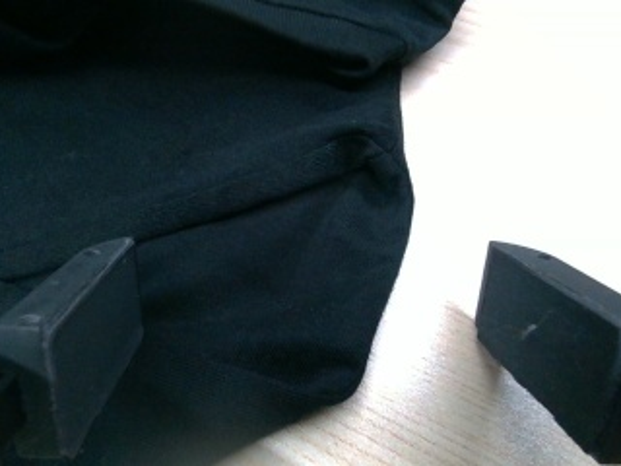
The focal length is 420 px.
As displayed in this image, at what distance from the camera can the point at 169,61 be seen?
6.14 inches

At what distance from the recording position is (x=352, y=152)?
0.397ft

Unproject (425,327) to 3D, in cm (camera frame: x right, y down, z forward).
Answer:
(3.1, 2.6, 11.9)

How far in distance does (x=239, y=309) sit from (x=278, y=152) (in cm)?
4.8

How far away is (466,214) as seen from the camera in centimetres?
13.6

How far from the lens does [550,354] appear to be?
7.5 centimetres

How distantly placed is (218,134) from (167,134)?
1.7 cm

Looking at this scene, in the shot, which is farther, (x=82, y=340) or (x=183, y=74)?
(x=183, y=74)

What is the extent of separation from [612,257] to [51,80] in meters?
0.200

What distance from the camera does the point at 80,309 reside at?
0.065m

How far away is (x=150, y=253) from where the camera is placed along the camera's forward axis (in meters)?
0.103

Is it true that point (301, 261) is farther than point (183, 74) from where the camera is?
No

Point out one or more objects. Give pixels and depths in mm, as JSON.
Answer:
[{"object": "cloth", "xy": [152, 146], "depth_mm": 136}]

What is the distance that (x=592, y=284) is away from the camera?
0.242ft

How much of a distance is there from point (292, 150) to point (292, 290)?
42mm

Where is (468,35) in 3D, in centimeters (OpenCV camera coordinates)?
(6.2, -7.8, 17.2)

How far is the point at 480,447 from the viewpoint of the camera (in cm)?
11.0

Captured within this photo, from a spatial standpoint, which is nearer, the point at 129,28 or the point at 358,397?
the point at 358,397
